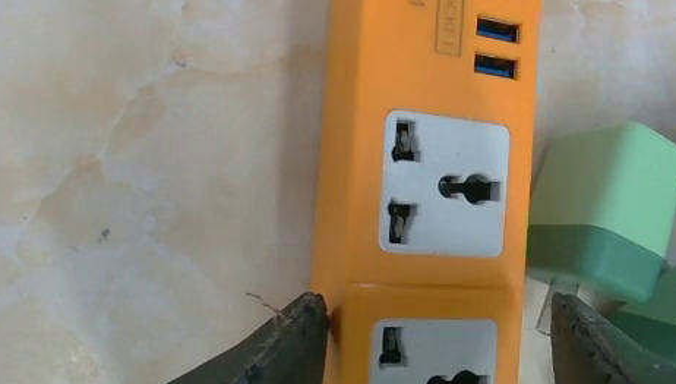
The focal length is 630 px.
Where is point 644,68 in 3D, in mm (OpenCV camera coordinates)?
(106, -43, 207)

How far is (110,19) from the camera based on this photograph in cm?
16.6

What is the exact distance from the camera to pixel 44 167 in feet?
0.528

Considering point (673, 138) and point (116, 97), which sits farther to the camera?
point (673, 138)

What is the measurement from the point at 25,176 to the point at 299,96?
0.068 m

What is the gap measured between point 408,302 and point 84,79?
0.094m

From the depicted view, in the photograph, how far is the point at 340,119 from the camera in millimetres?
157

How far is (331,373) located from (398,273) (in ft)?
0.091

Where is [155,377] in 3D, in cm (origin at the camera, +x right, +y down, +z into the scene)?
(-4.5, 4.7, 16.6)

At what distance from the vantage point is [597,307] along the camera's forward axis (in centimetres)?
19.6

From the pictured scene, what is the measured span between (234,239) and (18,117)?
56 mm

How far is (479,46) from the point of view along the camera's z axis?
0.157 m

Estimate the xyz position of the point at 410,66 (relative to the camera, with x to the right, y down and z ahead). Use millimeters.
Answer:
(18, -30, 152)

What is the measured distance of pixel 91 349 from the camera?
16.2 cm

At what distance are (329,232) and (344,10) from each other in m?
0.055

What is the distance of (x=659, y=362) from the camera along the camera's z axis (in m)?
0.092

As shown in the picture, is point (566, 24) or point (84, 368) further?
point (566, 24)

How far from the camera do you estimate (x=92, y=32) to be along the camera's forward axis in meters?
0.164

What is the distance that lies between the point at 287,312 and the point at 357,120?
4.7 cm

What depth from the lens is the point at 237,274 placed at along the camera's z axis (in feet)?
0.563
